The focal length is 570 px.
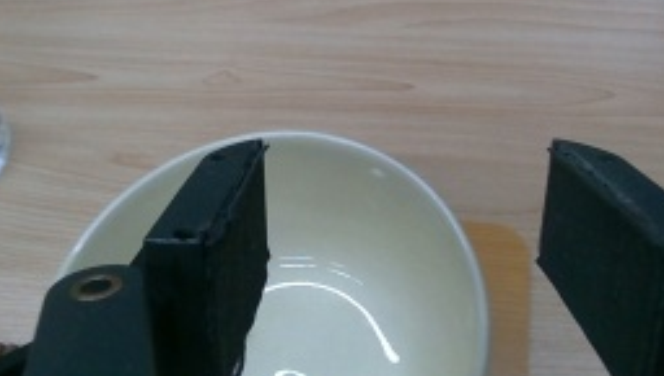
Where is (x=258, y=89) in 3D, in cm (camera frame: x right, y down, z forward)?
(-3.9, -5.2, 29.6)

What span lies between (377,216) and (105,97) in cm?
19.0

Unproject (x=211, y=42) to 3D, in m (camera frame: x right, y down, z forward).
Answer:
(-0.069, -0.084, 0.321)

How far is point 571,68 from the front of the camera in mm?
278

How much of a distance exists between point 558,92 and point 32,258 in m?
0.255

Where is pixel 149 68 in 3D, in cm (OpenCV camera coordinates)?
(-10.2, -6.7, 31.5)

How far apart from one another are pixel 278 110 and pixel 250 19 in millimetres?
77

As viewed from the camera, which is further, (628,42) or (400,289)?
(628,42)

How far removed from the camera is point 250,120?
28.4 cm

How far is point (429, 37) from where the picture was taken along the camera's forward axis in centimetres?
30.3

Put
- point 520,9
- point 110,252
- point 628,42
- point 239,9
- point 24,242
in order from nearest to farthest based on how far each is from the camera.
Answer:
point 110,252 → point 24,242 → point 628,42 → point 520,9 → point 239,9

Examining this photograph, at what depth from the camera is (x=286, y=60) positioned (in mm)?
305

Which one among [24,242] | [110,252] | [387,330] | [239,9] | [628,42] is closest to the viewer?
[110,252]

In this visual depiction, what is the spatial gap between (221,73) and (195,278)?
9.80 inches

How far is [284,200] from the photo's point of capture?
0.200 m

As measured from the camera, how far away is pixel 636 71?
272mm

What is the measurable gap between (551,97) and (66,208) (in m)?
0.237

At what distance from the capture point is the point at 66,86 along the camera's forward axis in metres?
0.314

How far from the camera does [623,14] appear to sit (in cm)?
29.6

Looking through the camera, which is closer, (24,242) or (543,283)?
(543,283)

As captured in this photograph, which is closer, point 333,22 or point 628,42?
point 628,42

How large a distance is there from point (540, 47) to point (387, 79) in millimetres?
83

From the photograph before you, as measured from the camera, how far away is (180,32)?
330mm
